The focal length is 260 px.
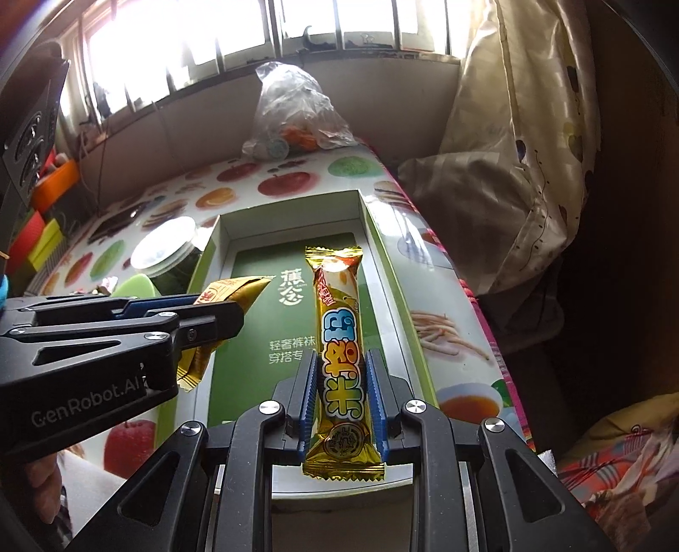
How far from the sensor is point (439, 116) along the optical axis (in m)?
0.522

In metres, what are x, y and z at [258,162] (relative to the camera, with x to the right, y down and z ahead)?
(-0.161, -0.256, 0.466)

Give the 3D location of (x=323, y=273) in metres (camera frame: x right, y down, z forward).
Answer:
(-0.009, -0.009, 0.146)

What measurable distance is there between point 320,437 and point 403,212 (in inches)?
9.58

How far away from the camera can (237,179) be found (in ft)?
1.354

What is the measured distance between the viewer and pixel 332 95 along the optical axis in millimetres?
482

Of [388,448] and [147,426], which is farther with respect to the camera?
[147,426]

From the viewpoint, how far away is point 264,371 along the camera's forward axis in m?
0.161

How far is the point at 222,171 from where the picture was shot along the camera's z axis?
0.469m

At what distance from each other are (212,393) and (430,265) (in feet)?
0.649

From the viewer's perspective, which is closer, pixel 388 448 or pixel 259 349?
pixel 388 448

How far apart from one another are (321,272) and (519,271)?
43.9 cm

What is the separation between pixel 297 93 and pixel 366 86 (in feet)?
0.744

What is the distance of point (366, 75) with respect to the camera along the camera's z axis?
45.2 centimetres

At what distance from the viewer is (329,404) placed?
0.342 ft

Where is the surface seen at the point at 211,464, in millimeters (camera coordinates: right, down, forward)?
(-40, 55, 61)

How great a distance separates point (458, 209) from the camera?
1.586 ft

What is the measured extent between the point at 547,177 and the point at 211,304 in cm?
53.8

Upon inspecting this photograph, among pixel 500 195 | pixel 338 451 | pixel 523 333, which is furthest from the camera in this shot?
pixel 523 333

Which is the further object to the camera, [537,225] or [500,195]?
[500,195]

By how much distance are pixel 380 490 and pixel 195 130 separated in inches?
28.43

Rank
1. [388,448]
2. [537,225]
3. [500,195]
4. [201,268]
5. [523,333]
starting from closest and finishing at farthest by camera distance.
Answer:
[388,448]
[201,268]
[537,225]
[500,195]
[523,333]

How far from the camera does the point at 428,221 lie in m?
0.546
